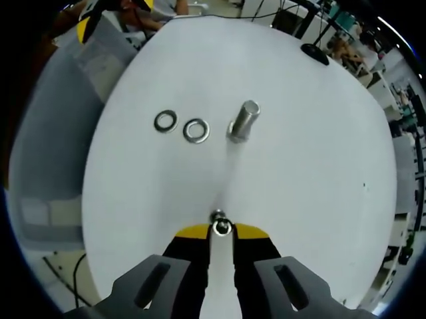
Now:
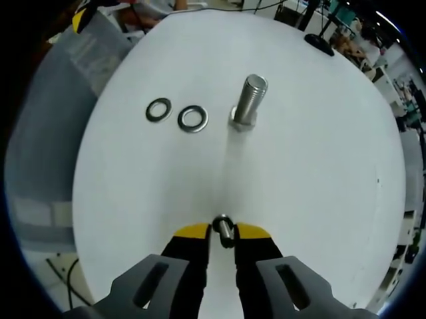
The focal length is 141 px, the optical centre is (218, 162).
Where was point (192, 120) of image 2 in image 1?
[196, 132]
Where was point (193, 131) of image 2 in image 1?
[196, 142]
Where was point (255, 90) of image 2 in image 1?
[250, 115]
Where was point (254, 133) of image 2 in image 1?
[249, 143]
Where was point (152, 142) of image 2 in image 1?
[159, 151]
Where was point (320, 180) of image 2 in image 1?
[306, 185]
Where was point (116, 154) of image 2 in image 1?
[126, 160]
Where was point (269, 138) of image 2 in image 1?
[261, 149]
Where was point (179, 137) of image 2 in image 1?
[183, 147]
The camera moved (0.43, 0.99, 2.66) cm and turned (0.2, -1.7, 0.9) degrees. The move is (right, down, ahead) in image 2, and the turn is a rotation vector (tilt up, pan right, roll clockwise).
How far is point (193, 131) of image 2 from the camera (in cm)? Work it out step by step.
In image 1: (196, 142)
Lens distortion: small
With the camera's turn undone = (196, 142) rotated by (-0.2, 1.7, -0.9) degrees = (200, 143)
Parallax in y = 143 - 131 = 12 px
Pixels from centre = 143 - 162 = -19 px
Depth = (focal length · move down - pixels from centre · move ahead) / parallax = (141 · 0.99 - (-19) · 2.66) / 12 = (139.59 - (-50.54)) / 12 = 190.13 / 12 = 15.8 cm
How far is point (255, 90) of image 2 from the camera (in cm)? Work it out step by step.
In image 1: (250, 115)
Lens distortion: too large to triangulate
Depth by eye ≈ 9.5 cm
